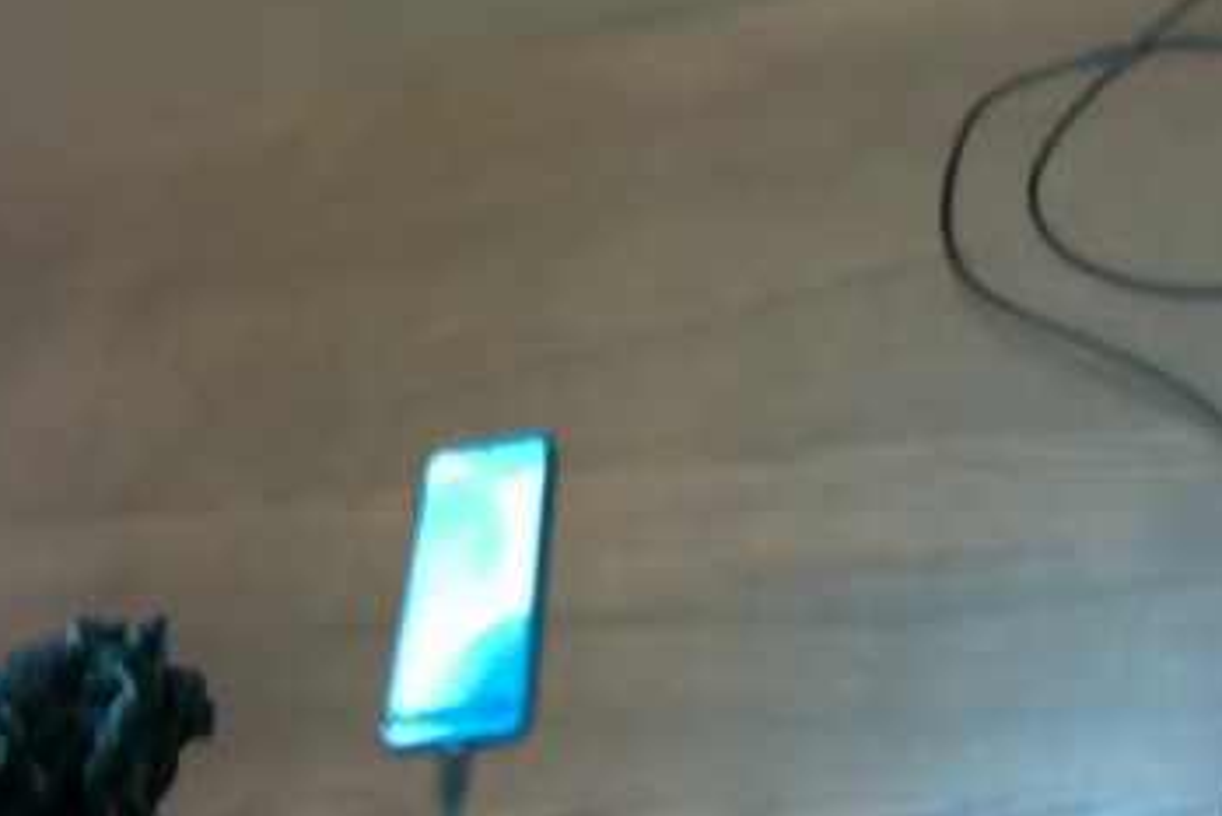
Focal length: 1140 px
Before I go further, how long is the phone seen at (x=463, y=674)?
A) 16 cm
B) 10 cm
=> A
